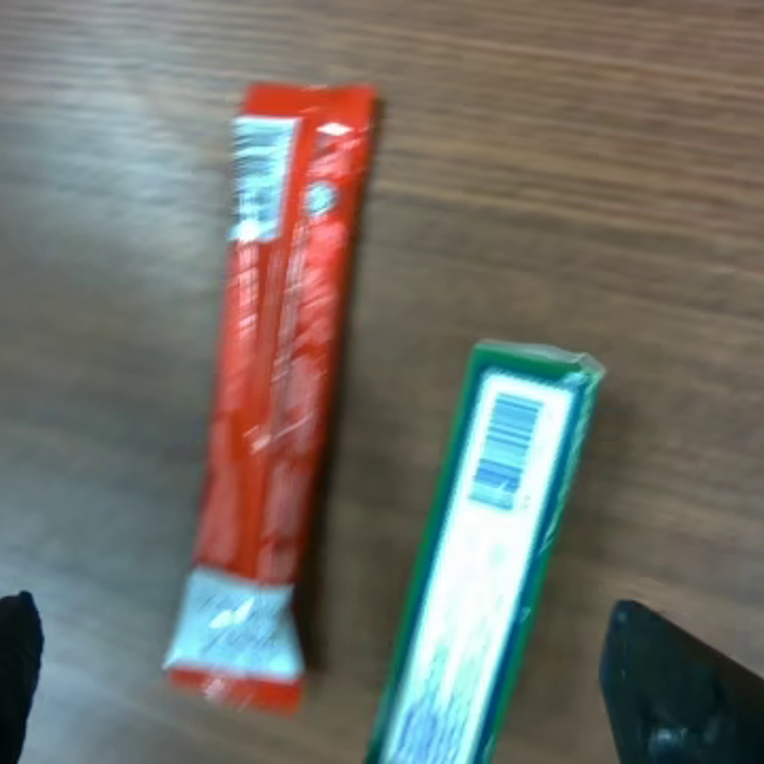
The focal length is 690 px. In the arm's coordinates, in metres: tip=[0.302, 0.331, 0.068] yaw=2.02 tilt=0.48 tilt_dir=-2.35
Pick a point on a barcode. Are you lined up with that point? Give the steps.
Barcode: pixel (512, 421)
Going straight down, the gripper lands at: (374, 527)
Offset right in the picture ~ 0.030 m
Offset up in the picture ~ 0.029 m
Picture right, in the arm's axes = (cos(yaw), sin(yaw)) = (cos(2.02), sin(2.02)) = (-0.434, 0.901)
Picture up, in the arm's axes = (-sin(yaw), cos(yaw)) = (-0.901, -0.434)
Move = offset right * picture right + offset up * picture up = 0.030 * (-0.434, 0.901) + 0.029 * (-0.901, -0.434) = (-0.039, 0.014) m
Goal = tip + move = (0.302, 0.331) + (-0.039, 0.014) = (0.263, 0.345) m
Distance to move = sqrt((-0.039)**2 + 0.014**2) = 0.041 m
Lined up (within 0.02 m)? 0.041 >= 0.02, so no
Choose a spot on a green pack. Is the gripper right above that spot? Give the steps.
Green pack: pixel (531, 383)
Going straight down, the gripper lands at: (374, 527)
Offset right in the picture ~ 0.034 m
Offset up in the picture ~ 0.036 m
Picture right, in the arm's axes = (cos(yaw), sin(yaw)) = (cos(2.02), sin(2.02)) = (-0.434, 0.901)
Picture up, in the arm's axes = (-sin(yaw), cos(yaw)) = (-0.901, -0.434)
Move = offset right * picture right + offset up * picture up = 0.034 * (-0.434, 0.901) + 0.036 * (-0.901, -0.434) = (-0.047, 0.015) m
Goal = tip + move = (0.302, 0.331) + (-0.047, 0.015) = (0.255, 0.346) m
Distance to move = sqrt((-0.047)**2 + 0.015**2) = 0.049 m
Lined up (within 0.02 m)? 0.049 >= 0.02, so no
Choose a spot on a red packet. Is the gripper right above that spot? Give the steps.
Red packet: pixel (300, 128)
Going straight down, the gripper lands at: (374, 527)
Offset right in the picture ~ -0.018 m
Offset up in the picture ~ 0.100 m
Picture right, in the arm's axes = (cos(yaw), sin(yaw)) = (cos(2.02), sin(2.02)) = (-0.434, 0.901)
Picture up, in the arm's axes = (-sin(yaw), cos(yaw)) = (-0.901, -0.434)
Move = offset right * picture right + offset up * picture up = -0.018 * (-0.434, 0.901) + 0.100 * (-0.901, -0.434) = (-0.082, -0.060) m
Goal = tip + move = (0.302, 0.331) + (-0.082, -0.060) = (0.220, 0.271) m
Distance to move = sqrt((-0.082)**2 + (-0.060)**2) = 0.102 m
Lined up (within 0.02 m)? 0.102 >= 0.02, so no
